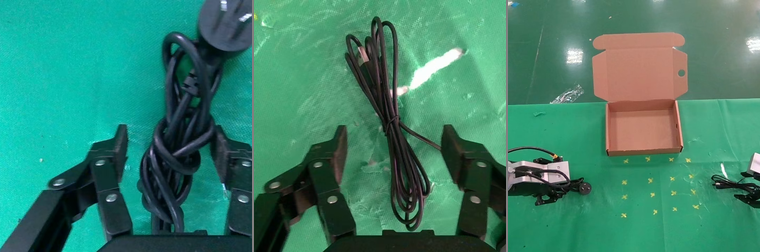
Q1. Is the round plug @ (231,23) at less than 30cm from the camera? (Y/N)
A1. Y.

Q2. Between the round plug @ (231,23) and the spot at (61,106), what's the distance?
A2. 13.1cm.

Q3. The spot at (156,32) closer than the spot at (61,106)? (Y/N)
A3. Y.

